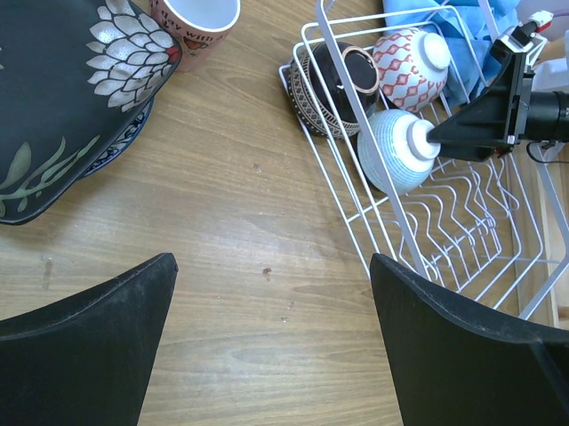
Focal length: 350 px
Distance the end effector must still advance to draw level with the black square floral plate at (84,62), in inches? Looks like 6.7 in.
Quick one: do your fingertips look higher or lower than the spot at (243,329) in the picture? In the picture, the fingertips appear higher than the spot at (243,329).
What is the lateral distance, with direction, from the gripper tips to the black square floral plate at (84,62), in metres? It's 0.144 m left.
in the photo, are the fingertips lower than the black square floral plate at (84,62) Yes.
